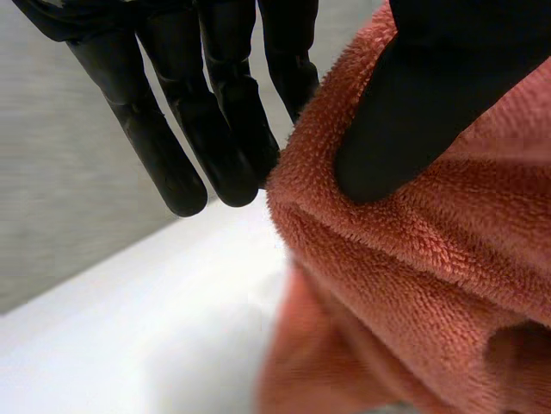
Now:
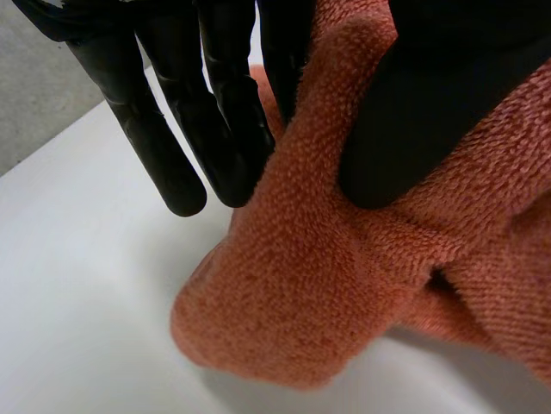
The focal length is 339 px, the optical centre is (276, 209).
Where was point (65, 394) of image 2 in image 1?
out of view
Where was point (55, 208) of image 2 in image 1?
[41, 351]
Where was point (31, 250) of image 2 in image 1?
out of view
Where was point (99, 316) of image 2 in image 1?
out of view
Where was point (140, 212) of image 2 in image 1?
[103, 376]
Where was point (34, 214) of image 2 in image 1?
[22, 354]
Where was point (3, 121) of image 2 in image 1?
[42, 258]
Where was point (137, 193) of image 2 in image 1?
[111, 353]
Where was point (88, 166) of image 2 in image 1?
[88, 311]
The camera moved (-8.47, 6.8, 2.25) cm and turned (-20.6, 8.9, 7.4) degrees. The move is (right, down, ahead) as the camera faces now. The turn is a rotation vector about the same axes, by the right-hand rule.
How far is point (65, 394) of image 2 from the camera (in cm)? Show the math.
Same point in image 1: out of view, so can't triangulate
Estimated depth ≈ 21.8 cm
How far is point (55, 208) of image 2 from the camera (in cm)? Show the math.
Same point in image 1: (41, 351)
Lens distortion: small
Without the rotation = (41, 351) rotated by (20.6, -8.9, -7.4) degrees = (-3, 262)
Disparity in x = -3 - 55 = -58 px
Pixels from centre = -3 - 276 = -279 px
Depth = (focal length × move right - pixels from centre × move ahead) / disparity = (339 × (-8.47) - (-279) × 2.25) / (-58) = (-2871.33 - (-627.75)) / (-58) = -2243.58 / (-58) = 38.7 cm
